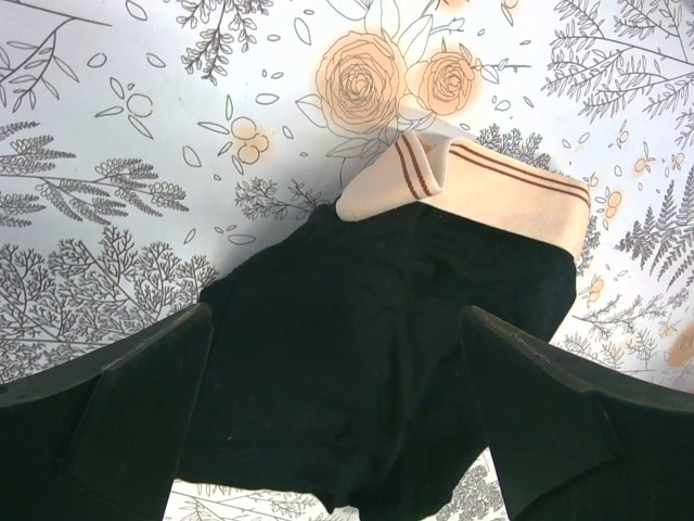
Prompt: Is the black fabric at (x=336, y=398) close enough for the gripper's fingertips, given they can travel 10 cm at most?
[A] No [B] Yes
Response: [B]

Prompt: For the beige waistband at (x=461, y=178) to end up at the black fabric at (x=336, y=398), does it shift right or left?
[A] left [B] right
Response: [A]

Prompt: in this photo, which way does the floral cloth at (x=177, y=132) have to slide to end up at the beige waistband at (x=461, y=178): right or left?
[A] left [B] right
Response: [B]

Prompt: would the gripper's fingertips end up beyond the beige waistband at (x=461, y=178) after going 3.7 cm forward?
[A] Yes [B] No
Response: [B]

Prompt: To get to the floral cloth at (x=177, y=132), what vertical direction in the photo does the black fabric at (x=336, y=398) need to move in?
[A] down [B] up
Response: [B]

